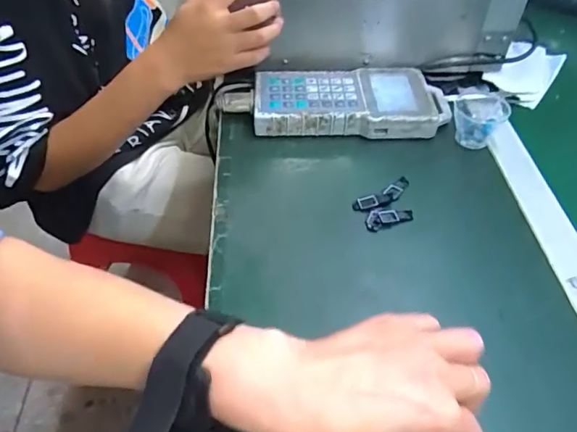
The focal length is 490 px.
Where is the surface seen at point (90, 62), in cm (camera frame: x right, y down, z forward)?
(-26.4, -20.5, 65.0)

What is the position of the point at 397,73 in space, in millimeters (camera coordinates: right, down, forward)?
(133, -173, 590)

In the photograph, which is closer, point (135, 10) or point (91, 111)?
point (91, 111)

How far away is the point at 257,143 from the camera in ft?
1.77

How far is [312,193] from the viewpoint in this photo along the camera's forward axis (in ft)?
1.58

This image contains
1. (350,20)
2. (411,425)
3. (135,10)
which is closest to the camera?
(411,425)

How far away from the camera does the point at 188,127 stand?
824 mm

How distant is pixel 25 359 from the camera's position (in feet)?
0.96

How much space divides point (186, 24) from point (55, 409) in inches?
35.35

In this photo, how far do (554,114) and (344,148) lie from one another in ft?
0.94

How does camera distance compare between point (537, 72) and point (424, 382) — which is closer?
point (424, 382)

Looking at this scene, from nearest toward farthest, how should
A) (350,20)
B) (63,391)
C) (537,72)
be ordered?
(350,20) < (537,72) < (63,391)

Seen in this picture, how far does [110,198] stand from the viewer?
0.68 metres

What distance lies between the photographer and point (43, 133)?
1.935 feet

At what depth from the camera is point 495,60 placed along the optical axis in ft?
1.97

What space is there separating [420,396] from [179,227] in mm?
509

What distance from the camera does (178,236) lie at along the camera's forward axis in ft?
2.31

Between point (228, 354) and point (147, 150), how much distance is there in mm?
527

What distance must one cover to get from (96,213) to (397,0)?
48.7 centimetres

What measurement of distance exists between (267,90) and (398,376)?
39.2cm

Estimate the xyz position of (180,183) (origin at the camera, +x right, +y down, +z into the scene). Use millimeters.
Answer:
(-156, -46, 699)

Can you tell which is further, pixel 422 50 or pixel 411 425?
pixel 422 50

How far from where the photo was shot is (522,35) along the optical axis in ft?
2.31
